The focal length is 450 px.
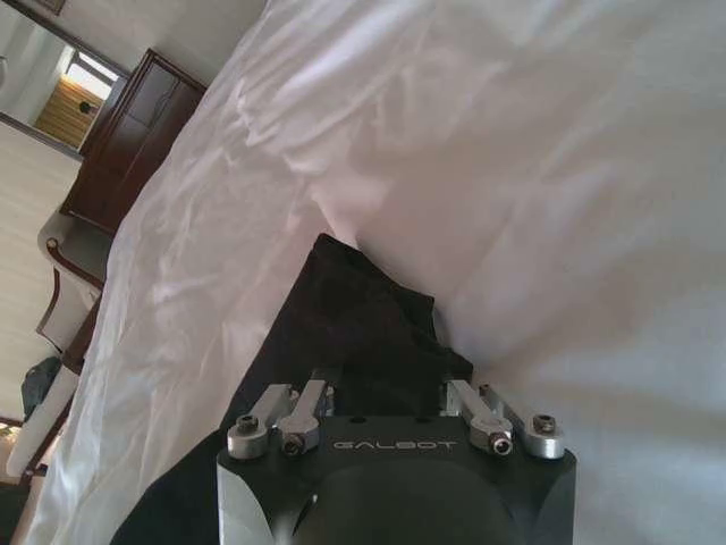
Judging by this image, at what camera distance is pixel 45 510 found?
24.76 inches

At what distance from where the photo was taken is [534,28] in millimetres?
243

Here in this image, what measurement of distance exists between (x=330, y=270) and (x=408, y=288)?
66mm

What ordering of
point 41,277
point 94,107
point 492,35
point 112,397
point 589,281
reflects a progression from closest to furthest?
point 589,281, point 492,35, point 112,397, point 94,107, point 41,277

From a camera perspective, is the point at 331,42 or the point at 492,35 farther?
the point at 331,42

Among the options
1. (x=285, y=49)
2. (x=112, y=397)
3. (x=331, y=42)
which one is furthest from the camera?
(x=285, y=49)

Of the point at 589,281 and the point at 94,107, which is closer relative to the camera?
the point at 589,281

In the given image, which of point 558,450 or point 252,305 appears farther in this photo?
point 252,305

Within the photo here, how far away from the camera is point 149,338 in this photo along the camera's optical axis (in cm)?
59.0

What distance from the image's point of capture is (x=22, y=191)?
3.05 metres

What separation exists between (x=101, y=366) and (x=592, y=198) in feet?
2.83

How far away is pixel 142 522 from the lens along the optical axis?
331 millimetres

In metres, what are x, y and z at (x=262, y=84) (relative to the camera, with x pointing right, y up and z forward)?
(-0.151, 0.302, 0.696)

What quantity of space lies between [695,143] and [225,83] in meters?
1.18

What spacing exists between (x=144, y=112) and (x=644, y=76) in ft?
9.94

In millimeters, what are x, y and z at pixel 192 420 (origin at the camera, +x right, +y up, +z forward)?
(-144, -124, 383)

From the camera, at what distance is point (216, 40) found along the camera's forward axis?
9.932 ft

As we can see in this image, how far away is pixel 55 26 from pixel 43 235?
1294 millimetres

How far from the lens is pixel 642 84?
0.587ft

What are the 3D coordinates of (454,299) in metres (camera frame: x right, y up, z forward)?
(0.046, -0.011, 0.215)

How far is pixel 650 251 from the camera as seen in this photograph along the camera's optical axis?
15.2cm

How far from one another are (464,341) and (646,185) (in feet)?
0.31

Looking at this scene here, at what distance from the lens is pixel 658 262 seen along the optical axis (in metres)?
0.15
